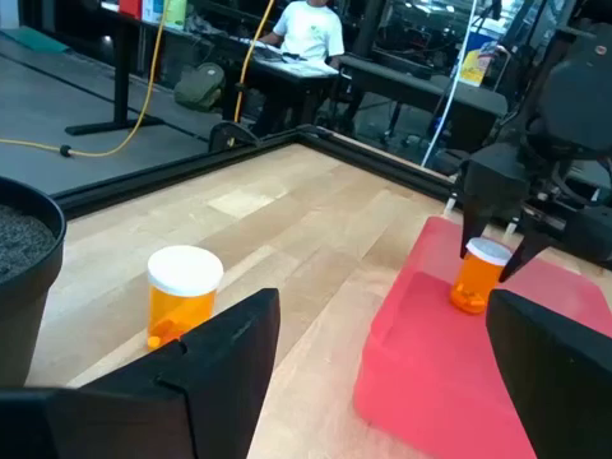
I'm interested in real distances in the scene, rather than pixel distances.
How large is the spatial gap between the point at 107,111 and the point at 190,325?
11.151 ft

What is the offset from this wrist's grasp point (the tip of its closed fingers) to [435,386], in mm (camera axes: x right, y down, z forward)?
(57, 71, 125)

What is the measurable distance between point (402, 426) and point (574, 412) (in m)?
0.216

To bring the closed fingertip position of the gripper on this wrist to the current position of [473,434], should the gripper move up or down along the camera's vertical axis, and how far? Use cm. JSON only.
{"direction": "down", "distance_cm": 10.3}

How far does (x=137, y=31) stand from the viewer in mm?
2725

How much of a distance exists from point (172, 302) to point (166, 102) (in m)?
3.895

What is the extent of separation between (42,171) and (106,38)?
2578mm

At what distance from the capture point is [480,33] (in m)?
1.369

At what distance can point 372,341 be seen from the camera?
247 millimetres

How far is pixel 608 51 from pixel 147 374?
31.5 centimetres

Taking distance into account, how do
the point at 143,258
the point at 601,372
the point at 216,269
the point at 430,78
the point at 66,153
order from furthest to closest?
the point at 66,153
the point at 430,78
the point at 143,258
the point at 216,269
the point at 601,372

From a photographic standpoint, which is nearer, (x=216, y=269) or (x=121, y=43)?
(x=216, y=269)

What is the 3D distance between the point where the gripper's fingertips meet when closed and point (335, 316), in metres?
0.257

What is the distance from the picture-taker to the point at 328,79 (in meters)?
2.209

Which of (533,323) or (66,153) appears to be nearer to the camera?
(533,323)

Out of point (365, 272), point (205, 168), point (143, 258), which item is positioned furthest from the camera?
point (205, 168)

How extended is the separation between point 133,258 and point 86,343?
99 mm

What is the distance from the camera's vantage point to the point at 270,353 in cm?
9.9

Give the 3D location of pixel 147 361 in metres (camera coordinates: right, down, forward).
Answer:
(-0.026, 0.022, 0.069)

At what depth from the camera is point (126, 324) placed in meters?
0.291

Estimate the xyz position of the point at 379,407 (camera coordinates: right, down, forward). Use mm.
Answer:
(47, 115, 261)

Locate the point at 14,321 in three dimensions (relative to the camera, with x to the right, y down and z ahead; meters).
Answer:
(-0.130, 0.041, 0.192)

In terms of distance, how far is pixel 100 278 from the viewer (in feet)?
1.063

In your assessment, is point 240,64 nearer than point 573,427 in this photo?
No

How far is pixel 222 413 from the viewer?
7.3 cm

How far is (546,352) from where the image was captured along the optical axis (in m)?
0.074

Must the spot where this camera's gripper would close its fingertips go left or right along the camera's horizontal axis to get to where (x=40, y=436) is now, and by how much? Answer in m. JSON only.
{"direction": "left", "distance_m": 0.042}
